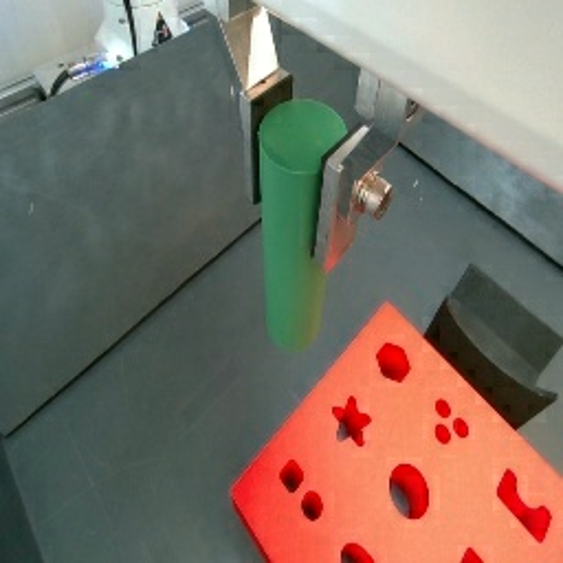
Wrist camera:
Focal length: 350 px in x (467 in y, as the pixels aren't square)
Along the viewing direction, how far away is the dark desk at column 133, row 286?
That's 41.0cm.
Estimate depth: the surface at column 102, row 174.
About 38.6cm.
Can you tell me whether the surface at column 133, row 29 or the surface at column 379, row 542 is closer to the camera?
The surface at column 379, row 542 is nearer the lens.
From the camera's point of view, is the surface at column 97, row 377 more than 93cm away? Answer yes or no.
No
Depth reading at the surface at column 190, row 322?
42.7cm from the camera.
